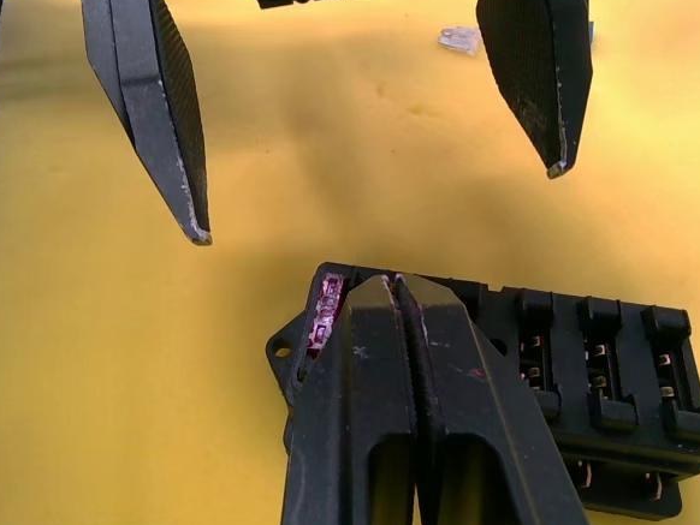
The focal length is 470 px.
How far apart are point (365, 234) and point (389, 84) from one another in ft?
0.26

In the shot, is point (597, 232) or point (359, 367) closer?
point (359, 367)

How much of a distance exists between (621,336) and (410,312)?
0.221 ft

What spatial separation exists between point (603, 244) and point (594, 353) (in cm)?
4.8

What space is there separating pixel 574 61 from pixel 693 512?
0.345 feet

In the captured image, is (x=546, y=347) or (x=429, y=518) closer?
(x=429, y=518)

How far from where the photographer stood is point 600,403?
0.10 metres

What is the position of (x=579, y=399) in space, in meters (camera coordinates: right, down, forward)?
(0.051, 0.031, 0.106)

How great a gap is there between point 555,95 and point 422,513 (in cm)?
8.7

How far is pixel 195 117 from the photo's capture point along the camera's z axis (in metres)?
0.10

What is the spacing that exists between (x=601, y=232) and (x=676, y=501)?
0.253 ft

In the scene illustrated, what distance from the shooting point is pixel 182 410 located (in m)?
0.12

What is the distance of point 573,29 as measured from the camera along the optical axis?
9.8cm

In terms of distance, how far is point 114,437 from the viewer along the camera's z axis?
4.52 inches

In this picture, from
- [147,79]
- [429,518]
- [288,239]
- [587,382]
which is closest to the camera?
[429,518]

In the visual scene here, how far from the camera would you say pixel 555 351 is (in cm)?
11.2

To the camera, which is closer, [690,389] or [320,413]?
[320,413]

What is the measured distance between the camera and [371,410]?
0.194ft

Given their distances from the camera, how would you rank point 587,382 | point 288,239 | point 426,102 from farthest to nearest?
1. point 426,102
2. point 288,239
3. point 587,382

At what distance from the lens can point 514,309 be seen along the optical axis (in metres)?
0.12

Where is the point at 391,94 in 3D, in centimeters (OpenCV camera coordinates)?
(1.7, -6.8, 18.8)

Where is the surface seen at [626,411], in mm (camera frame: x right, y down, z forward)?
(59, 32, 101)

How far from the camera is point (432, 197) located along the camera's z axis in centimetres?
15.8
